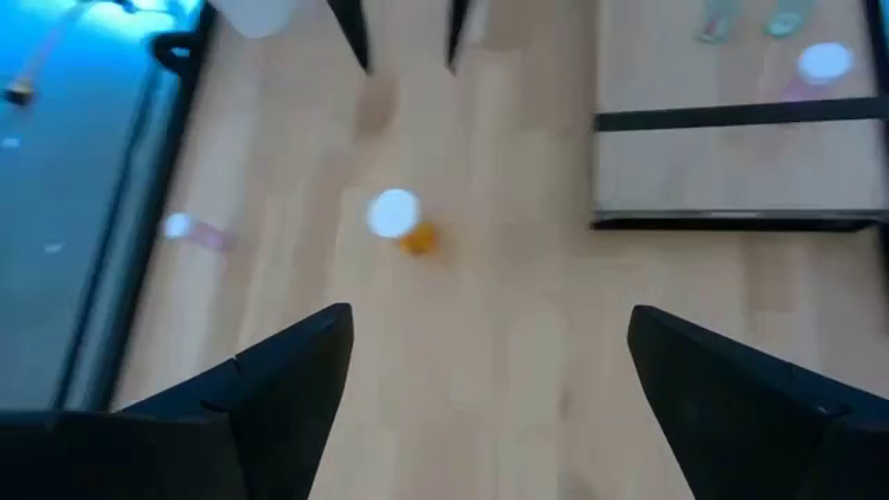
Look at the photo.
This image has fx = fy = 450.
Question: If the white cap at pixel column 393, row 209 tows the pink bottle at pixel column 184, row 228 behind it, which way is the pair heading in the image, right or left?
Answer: Right.

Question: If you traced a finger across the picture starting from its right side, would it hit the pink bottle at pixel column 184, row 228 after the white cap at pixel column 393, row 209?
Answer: Yes.

